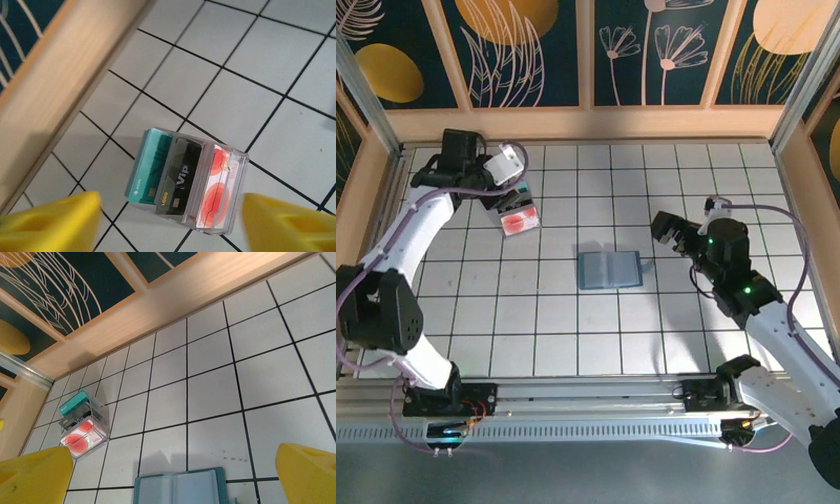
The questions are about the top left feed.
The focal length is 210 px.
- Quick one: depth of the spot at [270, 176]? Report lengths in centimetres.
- roughly 26.1 cm
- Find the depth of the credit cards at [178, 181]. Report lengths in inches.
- roughly 9.7 in
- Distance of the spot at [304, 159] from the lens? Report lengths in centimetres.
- roughly 25.2 cm
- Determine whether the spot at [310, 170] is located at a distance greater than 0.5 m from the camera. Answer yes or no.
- no
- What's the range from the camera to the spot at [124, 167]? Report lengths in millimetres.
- roughly 342 mm
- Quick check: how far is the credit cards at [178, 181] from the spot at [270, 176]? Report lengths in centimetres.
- roughly 11.8 cm
